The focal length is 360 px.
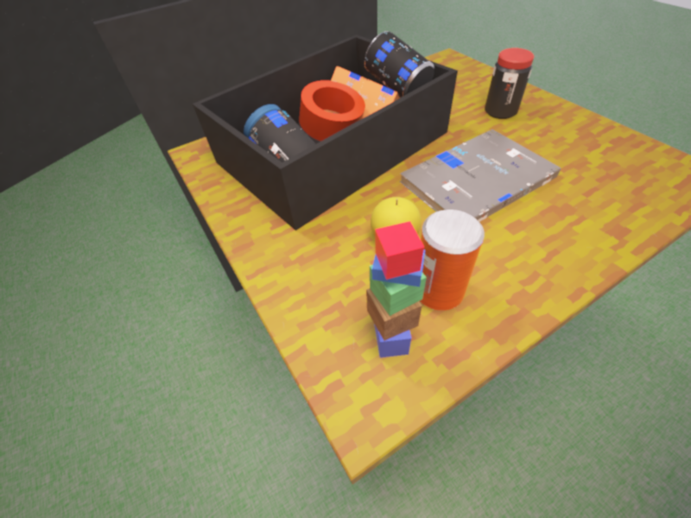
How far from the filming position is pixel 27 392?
56.07 inches

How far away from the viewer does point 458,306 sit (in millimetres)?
474

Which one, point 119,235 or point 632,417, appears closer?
point 632,417

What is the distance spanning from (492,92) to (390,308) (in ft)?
1.874

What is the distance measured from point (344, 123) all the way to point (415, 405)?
0.454 metres

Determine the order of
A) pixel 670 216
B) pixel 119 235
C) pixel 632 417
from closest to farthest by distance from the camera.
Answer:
pixel 670 216 < pixel 632 417 < pixel 119 235

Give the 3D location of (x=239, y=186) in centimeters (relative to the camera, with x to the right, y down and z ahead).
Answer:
(-19.1, -13.1, 65.9)

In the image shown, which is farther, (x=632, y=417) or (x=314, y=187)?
(x=632, y=417)

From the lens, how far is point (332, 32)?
1132mm

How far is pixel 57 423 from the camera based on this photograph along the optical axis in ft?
4.398

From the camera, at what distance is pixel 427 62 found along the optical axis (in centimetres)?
61.1

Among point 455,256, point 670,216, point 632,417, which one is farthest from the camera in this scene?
point 632,417

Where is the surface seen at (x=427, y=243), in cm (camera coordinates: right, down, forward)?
(8.9, -1.7, 39.2)

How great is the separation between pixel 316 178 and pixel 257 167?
0.299 feet

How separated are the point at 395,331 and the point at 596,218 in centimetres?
39.0

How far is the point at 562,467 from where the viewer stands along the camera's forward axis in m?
1.152

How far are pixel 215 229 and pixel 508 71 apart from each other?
1.959 ft

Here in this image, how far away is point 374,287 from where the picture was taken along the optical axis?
379mm

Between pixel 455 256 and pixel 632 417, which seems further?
pixel 632 417

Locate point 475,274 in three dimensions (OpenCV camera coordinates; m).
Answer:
(0.180, 0.022, 0.504)

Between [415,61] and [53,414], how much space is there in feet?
5.542

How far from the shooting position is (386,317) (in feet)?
1.225

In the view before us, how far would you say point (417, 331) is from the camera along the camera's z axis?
45.5 centimetres
